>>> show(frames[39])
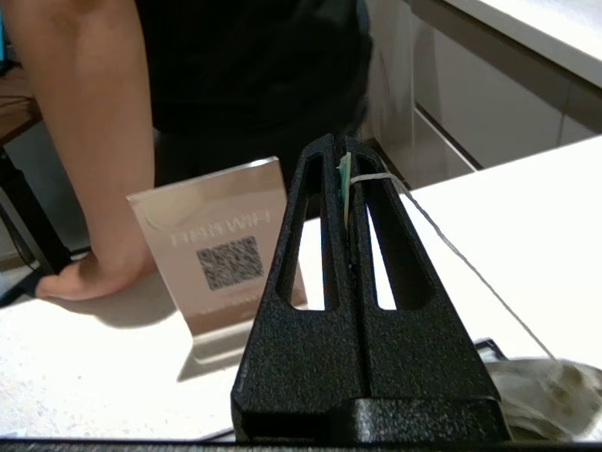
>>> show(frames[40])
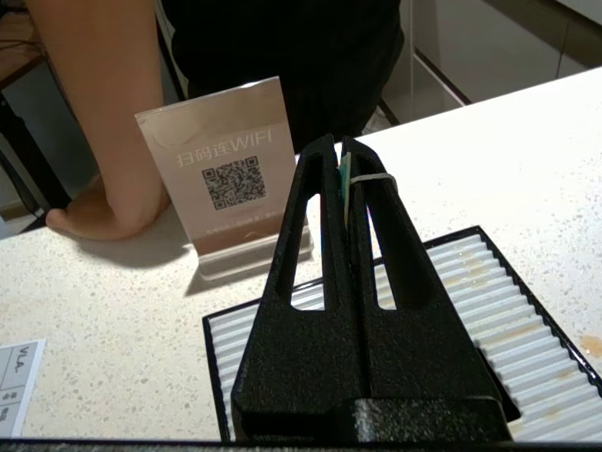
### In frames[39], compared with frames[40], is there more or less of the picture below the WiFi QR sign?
less

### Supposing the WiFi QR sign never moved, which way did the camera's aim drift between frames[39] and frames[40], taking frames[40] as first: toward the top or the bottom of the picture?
the top

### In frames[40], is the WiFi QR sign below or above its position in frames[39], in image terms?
above

